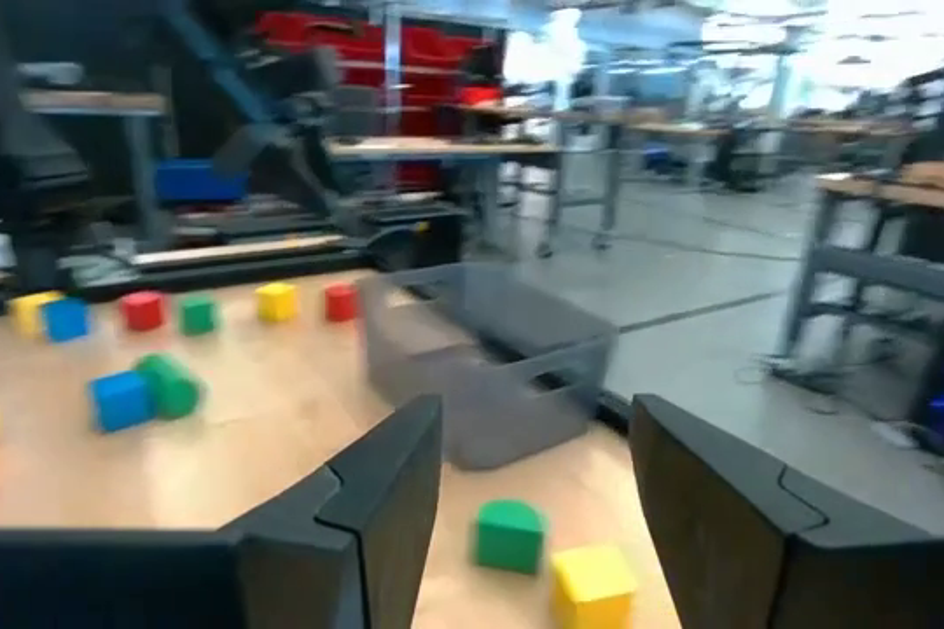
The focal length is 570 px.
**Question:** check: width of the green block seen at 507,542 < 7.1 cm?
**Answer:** yep

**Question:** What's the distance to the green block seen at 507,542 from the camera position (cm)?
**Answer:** 29.6 cm, roughly.

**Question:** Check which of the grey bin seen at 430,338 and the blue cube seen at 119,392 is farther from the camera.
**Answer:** The grey bin is deeper.

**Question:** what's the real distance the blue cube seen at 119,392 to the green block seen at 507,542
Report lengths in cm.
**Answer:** About 29.4 cm, straight-line.

